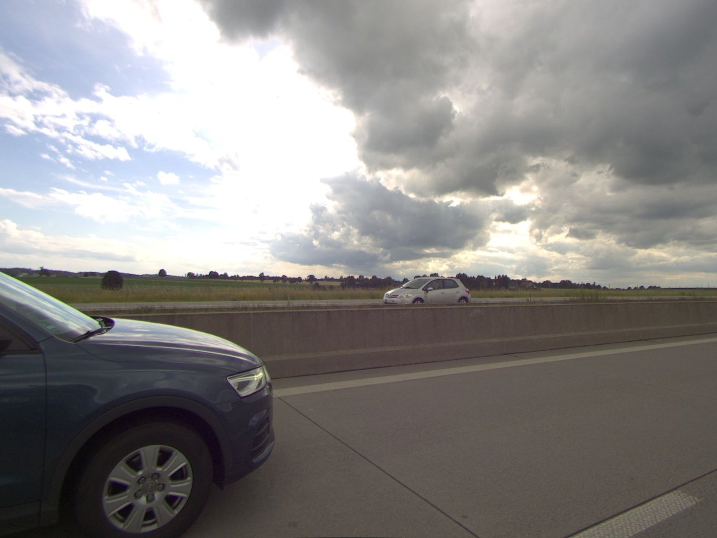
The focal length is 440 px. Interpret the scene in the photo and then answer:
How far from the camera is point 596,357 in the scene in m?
8.11

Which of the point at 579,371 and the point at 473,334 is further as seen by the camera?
the point at 473,334

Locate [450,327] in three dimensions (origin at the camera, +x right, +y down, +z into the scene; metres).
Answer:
(1.76, 1.03, 8.04)

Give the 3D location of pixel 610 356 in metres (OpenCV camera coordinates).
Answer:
(4.71, 1.55, 8.14)

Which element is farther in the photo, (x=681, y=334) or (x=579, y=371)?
(x=681, y=334)

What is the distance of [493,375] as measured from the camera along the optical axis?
6579mm

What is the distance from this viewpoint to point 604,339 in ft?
33.9

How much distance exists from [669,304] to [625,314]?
7.19ft

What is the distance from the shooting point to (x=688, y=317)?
12790mm

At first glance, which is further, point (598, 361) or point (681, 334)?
point (681, 334)

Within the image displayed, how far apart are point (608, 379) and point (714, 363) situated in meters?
2.95

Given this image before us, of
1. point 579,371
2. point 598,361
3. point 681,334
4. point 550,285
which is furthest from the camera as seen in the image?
point 550,285

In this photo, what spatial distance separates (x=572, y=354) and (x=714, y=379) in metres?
2.15

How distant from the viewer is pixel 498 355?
26.7 ft

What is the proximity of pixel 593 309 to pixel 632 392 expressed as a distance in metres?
5.20

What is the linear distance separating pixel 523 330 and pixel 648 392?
10.8ft

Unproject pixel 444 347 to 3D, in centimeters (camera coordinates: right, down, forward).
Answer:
(161, 134, 781)

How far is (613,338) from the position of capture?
10474mm

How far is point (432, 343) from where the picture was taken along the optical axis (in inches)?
304

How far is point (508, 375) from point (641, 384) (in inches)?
68.4

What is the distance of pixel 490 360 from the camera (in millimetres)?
7543

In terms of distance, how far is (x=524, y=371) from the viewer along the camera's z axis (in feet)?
22.4

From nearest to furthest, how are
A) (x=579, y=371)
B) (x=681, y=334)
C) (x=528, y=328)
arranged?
(x=579, y=371) < (x=528, y=328) < (x=681, y=334)
